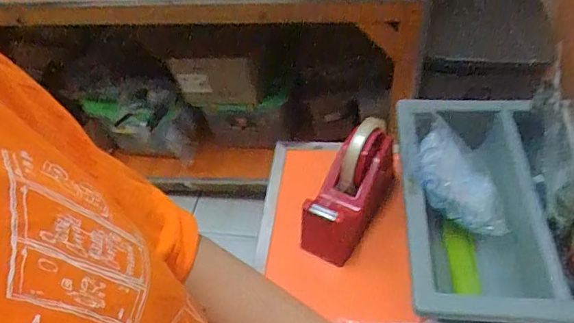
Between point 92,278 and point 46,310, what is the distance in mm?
22

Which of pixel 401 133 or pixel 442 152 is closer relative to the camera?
pixel 442 152

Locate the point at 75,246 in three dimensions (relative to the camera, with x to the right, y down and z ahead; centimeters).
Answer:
(-9.3, 3.7, 20.0)

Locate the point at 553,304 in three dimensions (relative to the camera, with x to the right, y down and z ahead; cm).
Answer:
(23.3, 12.5, 39.9)

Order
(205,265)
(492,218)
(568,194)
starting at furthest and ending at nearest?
(492,218), (568,194), (205,265)

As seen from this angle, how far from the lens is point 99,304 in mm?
197

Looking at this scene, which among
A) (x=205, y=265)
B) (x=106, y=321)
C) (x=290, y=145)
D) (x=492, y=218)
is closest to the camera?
(x=106, y=321)

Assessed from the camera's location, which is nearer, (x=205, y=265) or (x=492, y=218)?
(x=205, y=265)

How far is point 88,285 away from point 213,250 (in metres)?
0.162

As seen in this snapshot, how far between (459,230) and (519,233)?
0.060 metres

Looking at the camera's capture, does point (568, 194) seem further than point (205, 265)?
Yes

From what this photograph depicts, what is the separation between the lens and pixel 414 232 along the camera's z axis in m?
0.543

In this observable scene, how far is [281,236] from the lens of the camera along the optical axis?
0.771 m

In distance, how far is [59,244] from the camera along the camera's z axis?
0.638ft

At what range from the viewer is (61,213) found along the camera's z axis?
201 mm

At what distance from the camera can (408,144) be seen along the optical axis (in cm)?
53.1

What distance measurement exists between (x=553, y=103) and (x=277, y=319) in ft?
1.095

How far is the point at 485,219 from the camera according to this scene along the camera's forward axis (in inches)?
19.30

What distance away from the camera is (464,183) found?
1.584ft

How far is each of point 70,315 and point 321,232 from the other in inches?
14.08

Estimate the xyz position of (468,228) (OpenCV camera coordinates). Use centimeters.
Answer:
(20.1, 7.5, 50.5)

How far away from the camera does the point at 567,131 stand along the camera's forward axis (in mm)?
415

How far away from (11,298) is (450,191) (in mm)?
419
